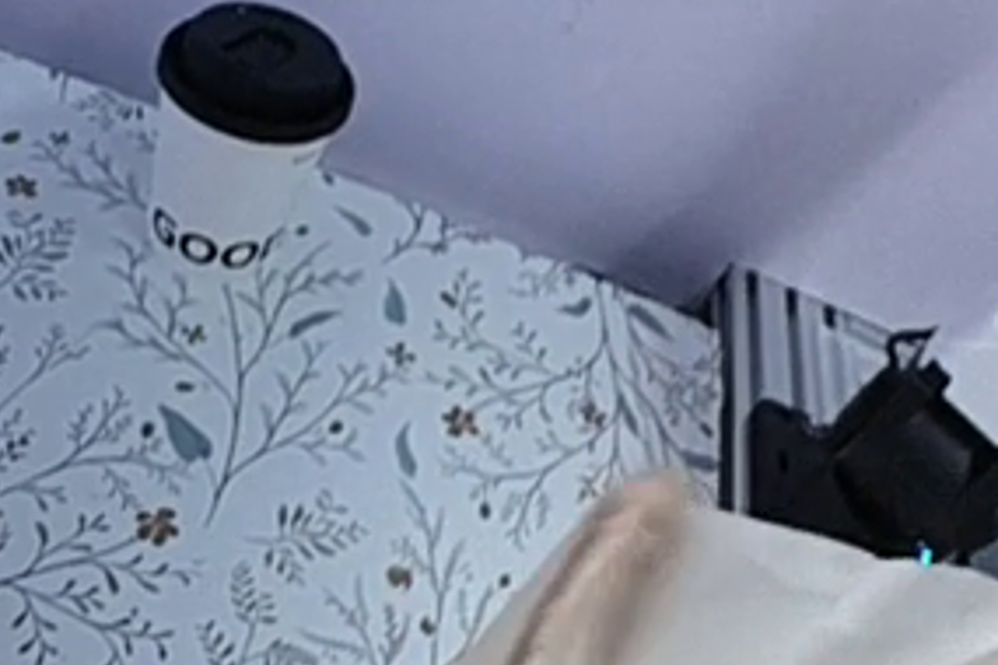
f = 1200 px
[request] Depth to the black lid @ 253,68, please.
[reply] 502 mm
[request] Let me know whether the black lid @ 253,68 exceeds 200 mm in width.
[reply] No
